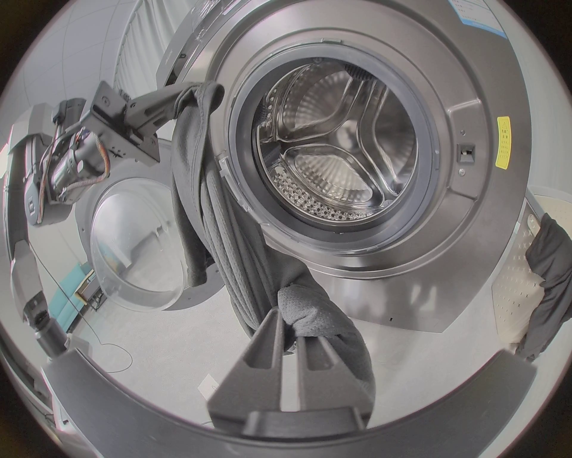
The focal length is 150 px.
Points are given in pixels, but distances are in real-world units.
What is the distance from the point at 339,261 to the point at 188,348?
0.754m

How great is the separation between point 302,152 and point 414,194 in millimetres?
437

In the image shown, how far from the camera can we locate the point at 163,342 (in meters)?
0.561

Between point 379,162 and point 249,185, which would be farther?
point 379,162

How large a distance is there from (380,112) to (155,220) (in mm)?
613

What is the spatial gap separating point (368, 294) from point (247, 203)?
13.73 inches

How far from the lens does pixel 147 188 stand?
248mm

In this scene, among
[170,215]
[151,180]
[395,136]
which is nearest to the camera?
[151,180]

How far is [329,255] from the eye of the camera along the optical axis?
30.1 centimetres

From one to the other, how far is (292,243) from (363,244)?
0.153 meters

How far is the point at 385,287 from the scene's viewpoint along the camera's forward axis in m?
0.268

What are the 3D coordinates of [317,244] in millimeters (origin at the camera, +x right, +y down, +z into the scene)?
(62, 33, 307)

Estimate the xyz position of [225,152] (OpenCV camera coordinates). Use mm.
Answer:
(-125, -155, 286)

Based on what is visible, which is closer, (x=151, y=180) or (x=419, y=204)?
(x=419, y=204)

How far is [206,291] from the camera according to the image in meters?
0.384

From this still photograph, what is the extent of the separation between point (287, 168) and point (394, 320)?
1.998ft

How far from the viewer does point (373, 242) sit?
0.231m

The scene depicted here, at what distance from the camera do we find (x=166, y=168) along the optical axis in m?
0.249

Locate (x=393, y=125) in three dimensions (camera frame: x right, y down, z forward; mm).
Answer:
(289, -279, 316)

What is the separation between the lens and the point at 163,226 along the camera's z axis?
0.954 ft

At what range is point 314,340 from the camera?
0.066 metres

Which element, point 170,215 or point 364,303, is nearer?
point 170,215

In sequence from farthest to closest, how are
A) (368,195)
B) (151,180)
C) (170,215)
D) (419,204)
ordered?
(368,195) → (170,215) → (151,180) → (419,204)
